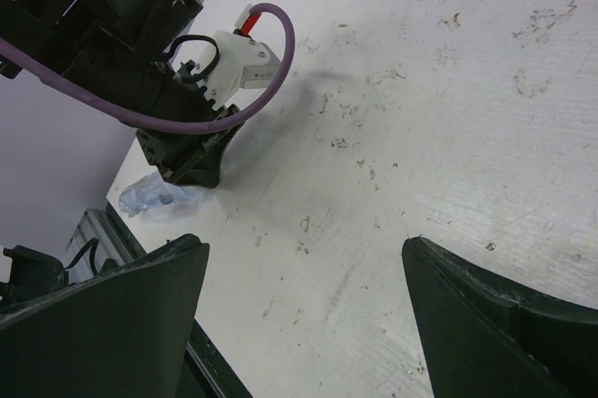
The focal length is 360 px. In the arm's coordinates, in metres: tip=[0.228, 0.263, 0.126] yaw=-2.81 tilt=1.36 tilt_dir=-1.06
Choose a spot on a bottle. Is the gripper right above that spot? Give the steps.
Bottle: pixel (151, 194)
Spot straight below the gripper: (425, 285)
Gap right in the image ≈ -0.318 m
Gap up in the image ≈ 0.144 m
Image right, in the arm's axes = (cos(yaw), sin(yaw)) = (cos(-2.81), sin(-2.81)) = (-0.946, -0.326)
Image up, in the arm's axes = (-sin(yaw), cos(yaw)) = (0.326, -0.946)
Move = gap right × image right + gap up × image up = -0.318 × (-0.946, -0.326) + 0.144 × (0.326, -0.946) = (0.348, -0.033) m
Target = tip + move = (0.228, 0.263) + (0.348, -0.033) = (0.576, 0.230) m
Distance to move = √(0.348² + (-0.033)²) = 0.350 m
Lined up (within 0.02 m)? 0.350 ≥ 0.02, so no
